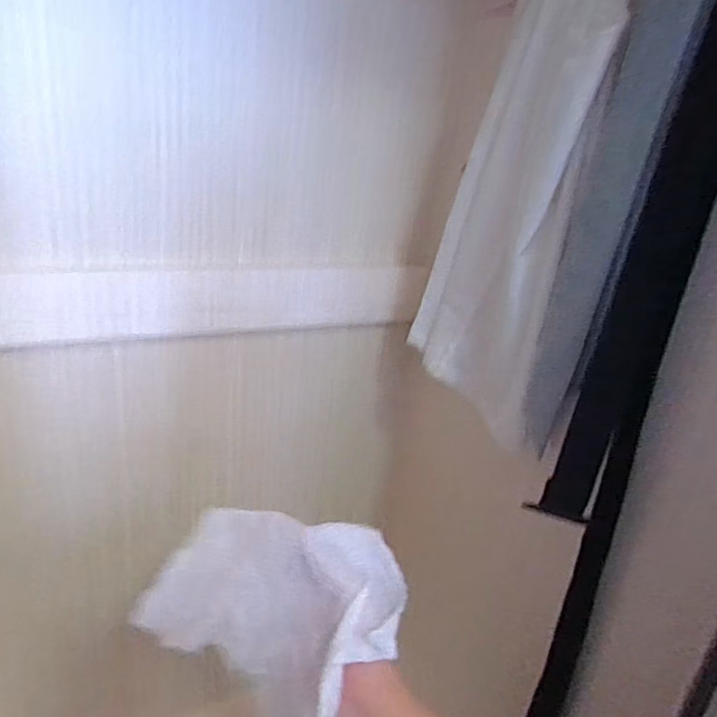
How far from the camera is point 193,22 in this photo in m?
0.521

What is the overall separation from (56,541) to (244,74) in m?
0.626

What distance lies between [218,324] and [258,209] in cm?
15.0

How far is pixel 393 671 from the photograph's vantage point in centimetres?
36.9

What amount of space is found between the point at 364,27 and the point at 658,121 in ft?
1.203

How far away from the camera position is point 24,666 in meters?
0.731

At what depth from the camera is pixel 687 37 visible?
1.220 feet

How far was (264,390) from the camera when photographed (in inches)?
29.51

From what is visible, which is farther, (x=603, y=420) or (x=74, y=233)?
(x=74, y=233)

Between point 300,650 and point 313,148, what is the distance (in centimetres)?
52.5

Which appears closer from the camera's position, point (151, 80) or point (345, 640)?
point (345, 640)

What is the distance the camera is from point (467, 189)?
59.2 centimetres

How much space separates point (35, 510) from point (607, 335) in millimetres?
688

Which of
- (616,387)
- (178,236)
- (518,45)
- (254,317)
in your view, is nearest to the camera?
(616,387)

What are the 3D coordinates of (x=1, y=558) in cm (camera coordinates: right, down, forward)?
(-45.0, 25.0, 67.6)

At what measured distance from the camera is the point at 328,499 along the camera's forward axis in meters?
0.881

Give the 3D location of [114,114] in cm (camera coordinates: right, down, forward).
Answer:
(-24.8, -24.9, 52.9)

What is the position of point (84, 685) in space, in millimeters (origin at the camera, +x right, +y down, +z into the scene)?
(-390, 462, 773)

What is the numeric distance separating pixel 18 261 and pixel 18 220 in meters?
0.043

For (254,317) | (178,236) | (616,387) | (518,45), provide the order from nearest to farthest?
(616,387) → (518,45) → (178,236) → (254,317)

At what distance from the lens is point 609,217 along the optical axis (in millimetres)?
445

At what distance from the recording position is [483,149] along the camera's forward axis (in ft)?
1.849

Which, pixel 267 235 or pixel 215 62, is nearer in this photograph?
pixel 215 62
